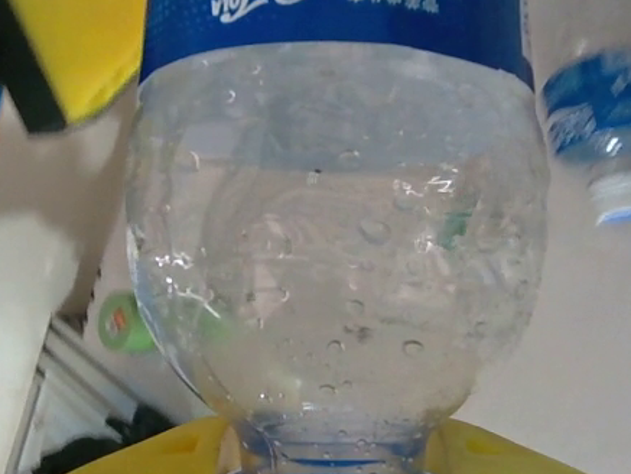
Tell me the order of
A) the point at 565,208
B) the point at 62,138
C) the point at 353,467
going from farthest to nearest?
1. the point at 62,138
2. the point at 565,208
3. the point at 353,467

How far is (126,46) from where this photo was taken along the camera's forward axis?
19.2 centimetres

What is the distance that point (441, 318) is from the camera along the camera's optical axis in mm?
75

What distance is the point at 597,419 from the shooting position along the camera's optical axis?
341 millimetres

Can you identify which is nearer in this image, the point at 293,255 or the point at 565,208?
the point at 293,255

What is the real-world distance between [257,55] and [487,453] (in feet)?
0.209

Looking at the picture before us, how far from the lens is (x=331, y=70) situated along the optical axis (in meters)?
0.075

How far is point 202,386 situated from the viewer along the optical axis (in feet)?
0.259

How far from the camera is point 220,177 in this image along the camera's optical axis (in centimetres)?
7.8

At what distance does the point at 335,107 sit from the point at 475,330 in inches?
1.41

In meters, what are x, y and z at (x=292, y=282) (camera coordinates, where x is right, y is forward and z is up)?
(-0.003, 0.072, -0.006)

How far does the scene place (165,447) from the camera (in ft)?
0.265

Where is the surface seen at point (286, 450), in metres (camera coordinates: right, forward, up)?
(-0.004, 0.073, -0.028)

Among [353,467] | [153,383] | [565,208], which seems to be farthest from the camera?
[153,383]

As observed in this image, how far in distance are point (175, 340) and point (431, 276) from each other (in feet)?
0.119

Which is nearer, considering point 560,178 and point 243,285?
point 243,285

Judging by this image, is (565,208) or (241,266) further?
(565,208)

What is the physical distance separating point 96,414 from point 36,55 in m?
0.544

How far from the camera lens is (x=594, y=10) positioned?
14.83 inches

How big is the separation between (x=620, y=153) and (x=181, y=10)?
30.1 cm

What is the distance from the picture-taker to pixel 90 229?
0.735 metres

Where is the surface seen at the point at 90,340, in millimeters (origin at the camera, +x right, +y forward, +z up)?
(-266, 671, -122)
